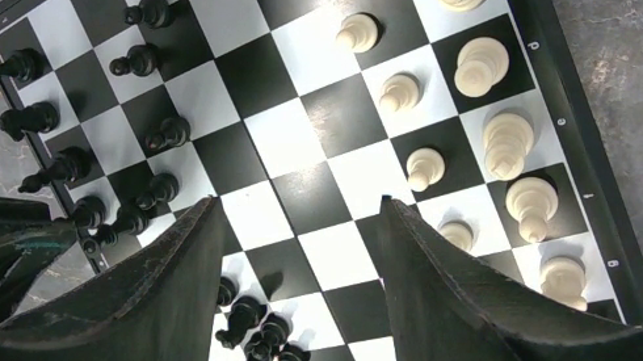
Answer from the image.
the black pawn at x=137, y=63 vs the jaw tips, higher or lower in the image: Higher.
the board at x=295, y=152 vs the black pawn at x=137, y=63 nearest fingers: The board.
